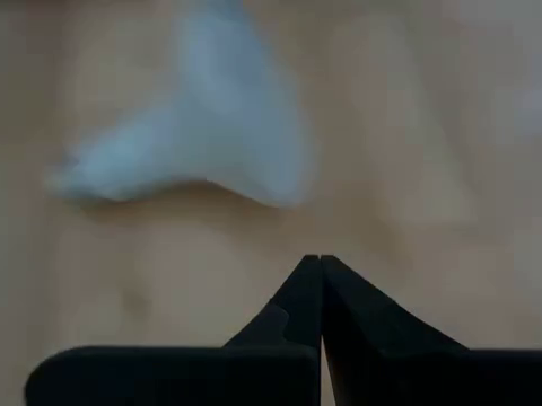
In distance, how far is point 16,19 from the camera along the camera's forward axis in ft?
0.834

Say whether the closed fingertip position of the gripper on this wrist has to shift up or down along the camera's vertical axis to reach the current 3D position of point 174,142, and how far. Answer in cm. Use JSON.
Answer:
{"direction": "up", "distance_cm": 5.2}

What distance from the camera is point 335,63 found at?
0.236 m

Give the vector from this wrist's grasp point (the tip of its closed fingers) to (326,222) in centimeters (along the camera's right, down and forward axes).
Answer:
(1.5, -0.9, 8.4)

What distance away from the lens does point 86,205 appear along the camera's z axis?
0.649 ft

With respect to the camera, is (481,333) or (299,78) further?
(299,78)

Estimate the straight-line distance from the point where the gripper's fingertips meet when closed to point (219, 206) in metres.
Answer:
0.099

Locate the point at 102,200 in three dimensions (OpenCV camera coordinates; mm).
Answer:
(-90, -2, 199)

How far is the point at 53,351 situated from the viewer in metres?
0.168

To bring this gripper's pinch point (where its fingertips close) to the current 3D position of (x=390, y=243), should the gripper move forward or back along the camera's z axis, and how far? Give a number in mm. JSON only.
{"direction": "forward", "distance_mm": 78}

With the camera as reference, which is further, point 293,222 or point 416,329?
point 293,222

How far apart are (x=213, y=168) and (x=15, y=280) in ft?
0.366

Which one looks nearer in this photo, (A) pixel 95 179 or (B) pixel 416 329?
(B) pixel 416 329

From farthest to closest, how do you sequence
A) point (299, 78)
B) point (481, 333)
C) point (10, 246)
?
1. point (299, 78)
2. point (10, 246)
3. point (481, 333)

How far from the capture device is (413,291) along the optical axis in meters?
0.177

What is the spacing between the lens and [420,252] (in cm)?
18.5

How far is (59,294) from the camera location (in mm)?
179

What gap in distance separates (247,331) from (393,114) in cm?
19.0

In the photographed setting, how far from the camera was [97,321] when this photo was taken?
0.569 ft

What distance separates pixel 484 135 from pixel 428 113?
3.5cm

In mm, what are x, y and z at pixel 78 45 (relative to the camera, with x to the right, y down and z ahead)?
(-126, -103, 244)

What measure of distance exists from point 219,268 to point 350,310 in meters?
0.121

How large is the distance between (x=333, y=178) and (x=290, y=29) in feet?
0.378

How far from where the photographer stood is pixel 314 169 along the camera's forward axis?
0.672ft

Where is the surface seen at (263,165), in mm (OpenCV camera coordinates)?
(-4, -21, 202)

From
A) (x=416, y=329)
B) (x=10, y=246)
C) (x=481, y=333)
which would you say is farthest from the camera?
(x=10, y=246)

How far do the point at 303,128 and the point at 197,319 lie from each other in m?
0.120
